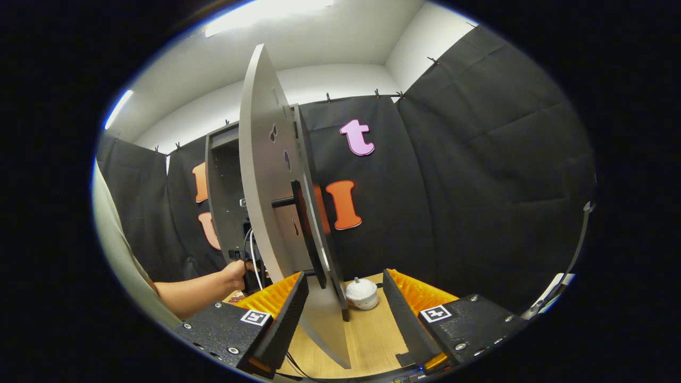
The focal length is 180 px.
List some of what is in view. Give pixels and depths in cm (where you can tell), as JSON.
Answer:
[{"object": "cabinet door", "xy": [263, 175], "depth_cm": 14.9}, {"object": "bench", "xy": [372, 335]}]

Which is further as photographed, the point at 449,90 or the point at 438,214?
the point at 438,214

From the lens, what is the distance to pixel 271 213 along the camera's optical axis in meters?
0.15

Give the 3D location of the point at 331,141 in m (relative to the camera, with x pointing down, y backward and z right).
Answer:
(-0.299, -0.796, -0.051)

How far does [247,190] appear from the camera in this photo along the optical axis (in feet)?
0.42

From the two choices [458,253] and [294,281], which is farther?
[458,253]

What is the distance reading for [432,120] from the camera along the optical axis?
74.7cm

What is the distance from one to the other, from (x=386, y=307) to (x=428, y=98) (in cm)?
112.1

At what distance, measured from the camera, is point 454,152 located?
67.2 cm

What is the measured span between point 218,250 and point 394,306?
101.3 cm

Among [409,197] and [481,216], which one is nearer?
[481,216]

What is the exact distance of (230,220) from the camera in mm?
492

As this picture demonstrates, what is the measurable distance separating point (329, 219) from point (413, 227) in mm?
423

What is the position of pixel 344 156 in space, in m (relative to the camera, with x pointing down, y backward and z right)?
(-0.211, -0.796, 0.013)

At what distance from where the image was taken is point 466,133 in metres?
0.57

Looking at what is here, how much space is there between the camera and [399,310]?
8.5cm

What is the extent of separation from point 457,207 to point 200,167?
1472 mm

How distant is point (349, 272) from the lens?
0.75 m
